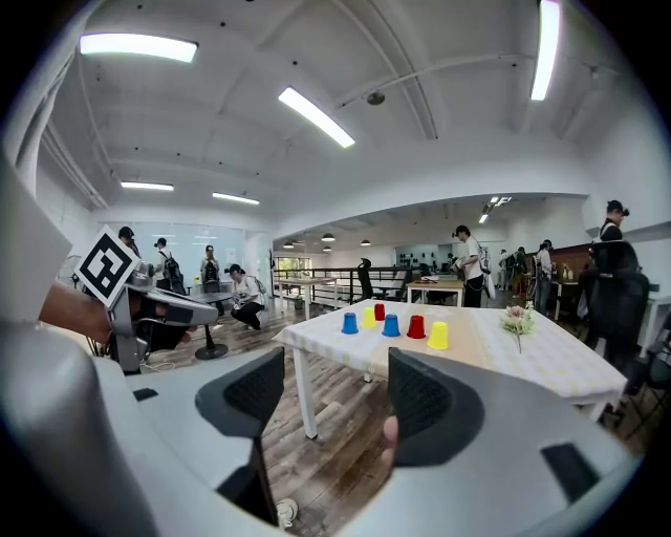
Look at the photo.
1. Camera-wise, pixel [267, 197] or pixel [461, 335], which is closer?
pixel [461, 335]
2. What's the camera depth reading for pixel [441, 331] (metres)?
~0.44 m
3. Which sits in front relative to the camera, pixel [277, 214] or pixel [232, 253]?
pixel [232, 253]
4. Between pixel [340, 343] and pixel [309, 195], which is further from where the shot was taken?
pixel [309, 195]
